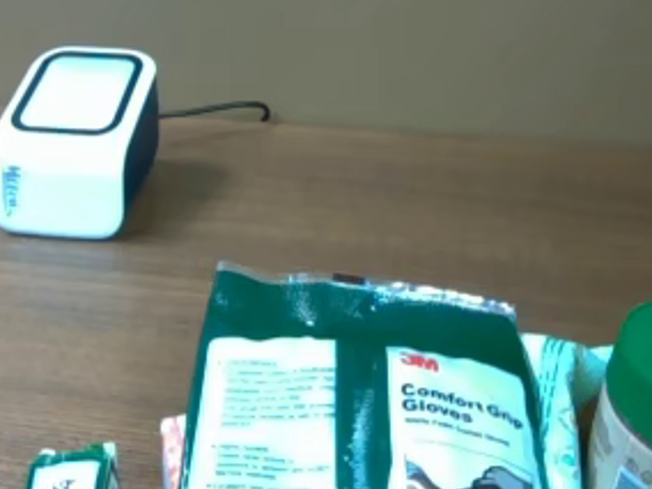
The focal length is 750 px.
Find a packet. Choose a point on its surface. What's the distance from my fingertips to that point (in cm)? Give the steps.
Where the fingertips would meet: pixel (324, 418), depth ≈ 9.5 cm
Packet: pixel (366, 425), depth ≈ 26.6 cm
Forward = object depth − fingertip depth = 26.6 − 9.5 = 17.1 cm
Right of the fingertips ≈ 1.5 cm
Down from the fingertips ≈ 6.6 cm
Straight-line distance = √(forward² + right² + down²) = √(17.1² + 1.5² + 6.6²) = 18.4 cm
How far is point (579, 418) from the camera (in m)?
0.303
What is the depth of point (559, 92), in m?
0.608
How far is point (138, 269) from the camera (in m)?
0.443
